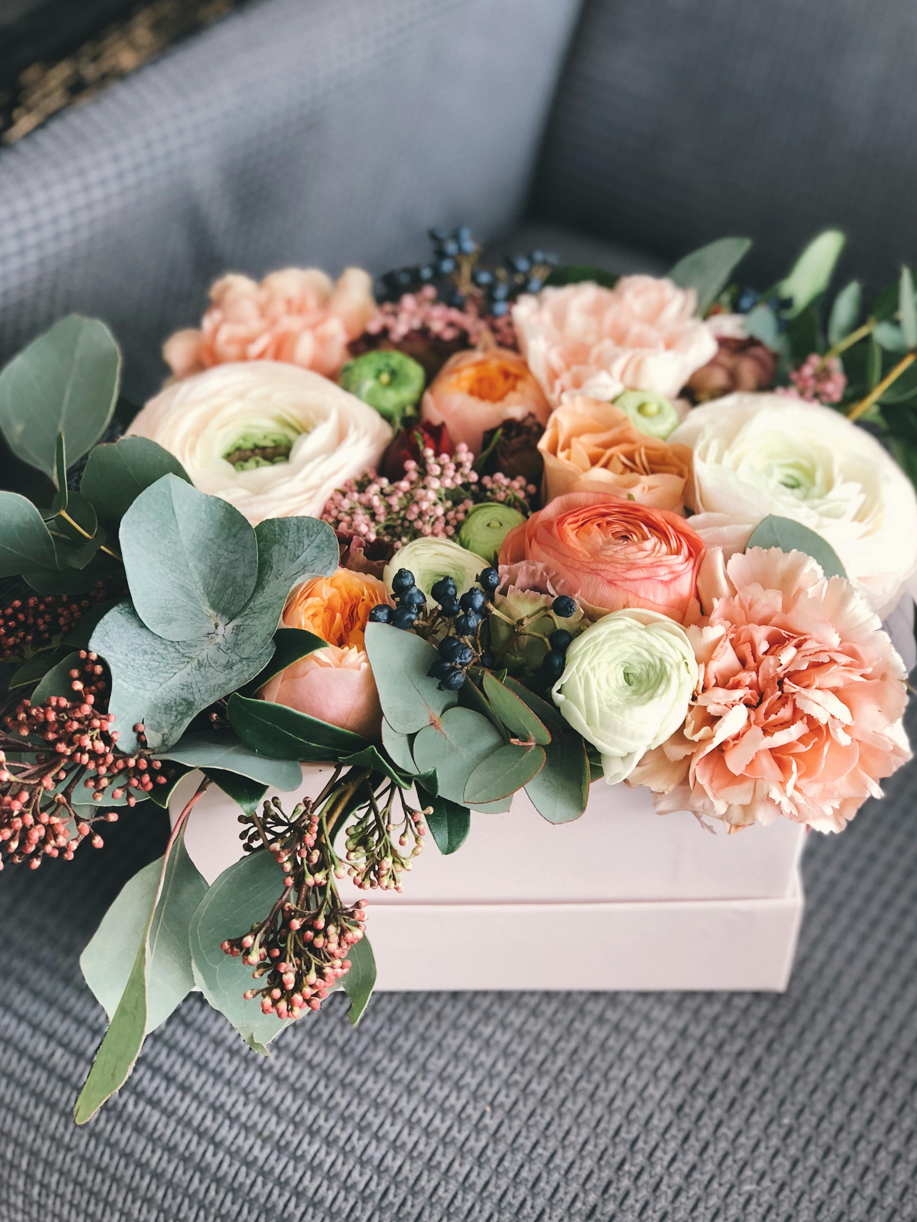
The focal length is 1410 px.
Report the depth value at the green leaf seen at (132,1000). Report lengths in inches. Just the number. 17.0
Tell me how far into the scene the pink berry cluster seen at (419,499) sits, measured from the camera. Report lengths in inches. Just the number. 19.1
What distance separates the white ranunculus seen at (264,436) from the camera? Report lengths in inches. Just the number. 20.2
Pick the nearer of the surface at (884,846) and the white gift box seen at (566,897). white gift box seen at (566,897)
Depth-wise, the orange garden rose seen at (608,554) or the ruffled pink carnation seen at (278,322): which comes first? orange garden rose
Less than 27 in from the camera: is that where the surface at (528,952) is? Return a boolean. True
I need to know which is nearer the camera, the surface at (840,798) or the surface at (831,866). surface at (840,798)
